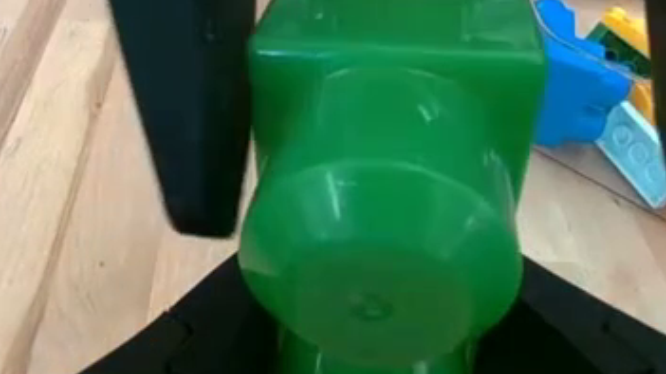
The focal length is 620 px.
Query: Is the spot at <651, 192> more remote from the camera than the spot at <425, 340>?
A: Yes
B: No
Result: A
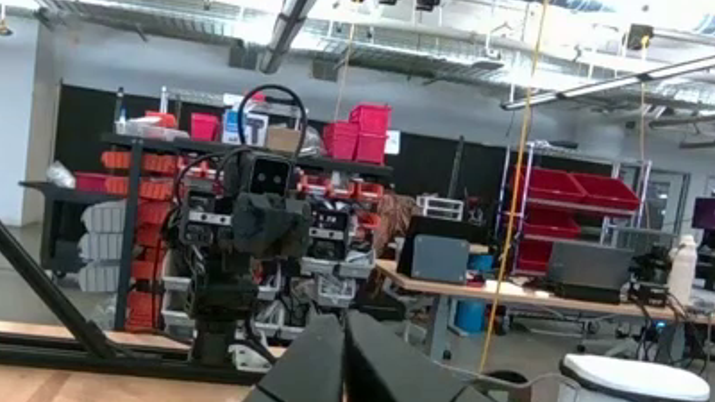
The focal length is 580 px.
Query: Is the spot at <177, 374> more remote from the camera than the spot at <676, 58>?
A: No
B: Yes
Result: A
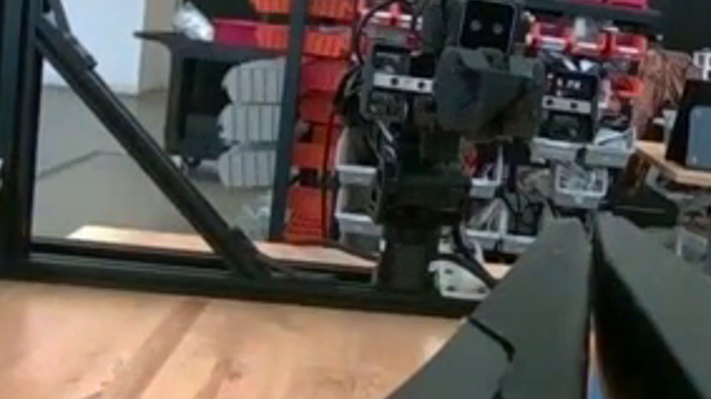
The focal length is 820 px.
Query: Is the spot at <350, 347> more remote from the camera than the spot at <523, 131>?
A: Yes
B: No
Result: A
